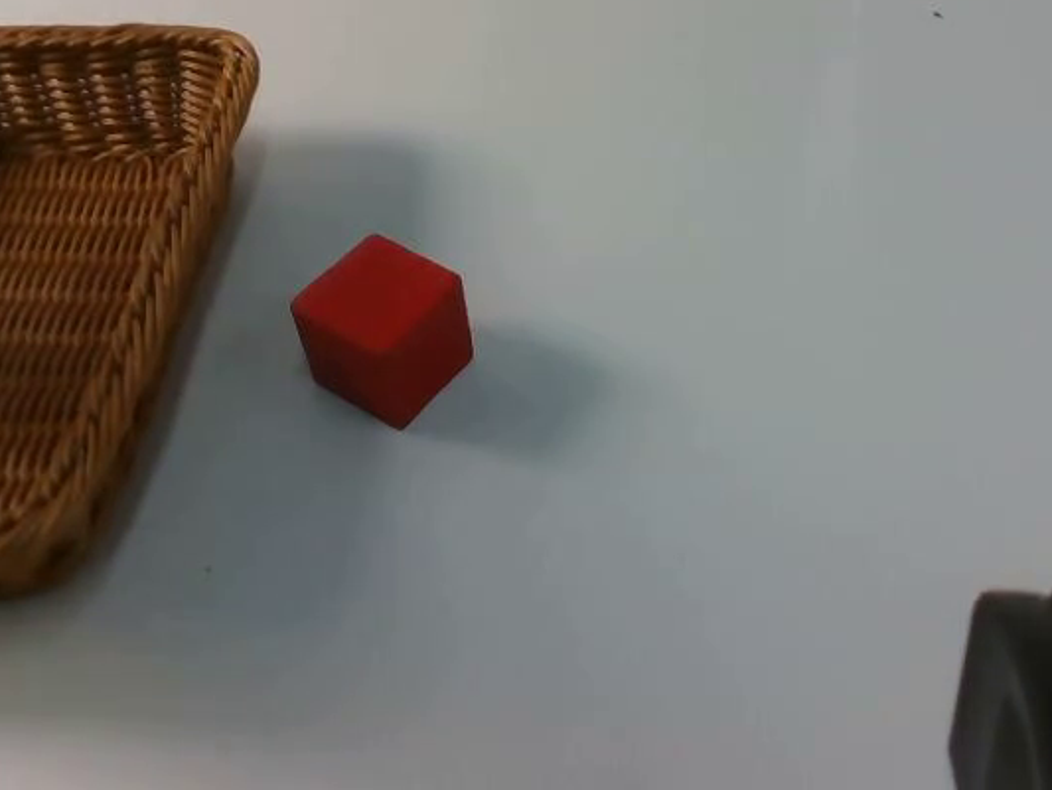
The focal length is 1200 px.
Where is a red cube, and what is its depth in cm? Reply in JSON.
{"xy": [381, 320], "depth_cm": 46.6}
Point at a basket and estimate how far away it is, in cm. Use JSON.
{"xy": [101, 129], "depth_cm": 60.5}
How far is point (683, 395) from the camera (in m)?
0.503
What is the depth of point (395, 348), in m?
0.463
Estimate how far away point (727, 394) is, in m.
0.503
